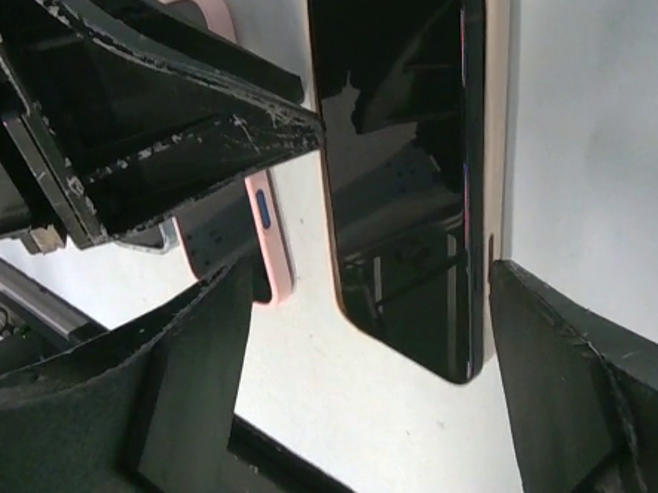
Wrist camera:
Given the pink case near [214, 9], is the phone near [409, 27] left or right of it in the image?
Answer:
right
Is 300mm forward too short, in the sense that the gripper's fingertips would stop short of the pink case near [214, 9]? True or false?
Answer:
False
